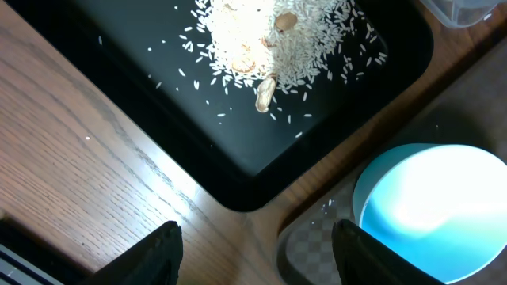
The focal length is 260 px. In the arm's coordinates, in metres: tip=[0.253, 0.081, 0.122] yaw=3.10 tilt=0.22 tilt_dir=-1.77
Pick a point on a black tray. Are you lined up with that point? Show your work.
Black tray: at (243, 157)
Going straight down, the gripper lands at: (249, 145)
Gap right in the image: about -0.005 m
Gap up in the image: about -0.011 m
Image right, in the arm's axes = (cos(yaw), sin(yaw)) = (cos(3.10), sin(3.10)) = (-0.999, 0.042)
Image up, in the arm's axes = (-sin(yaw), cos(yaw)) = (-0.042, -0.999)
Move = gap right * image right + gap up * image up = -0.005 * (-0.999, 0.042) + (-0.011) * (-0.042, -0.999) = (0.005, 0.011) m
Target = tip + move = (0.253, 0.081) + (0.005, 0.011) = (0.258, 0.092) m
Distance to move = sqrt(0.005^2 + 0.011^2) = 0.012 m
Lined up (within 0.02 m)? 0.012 < 0.02, so yes
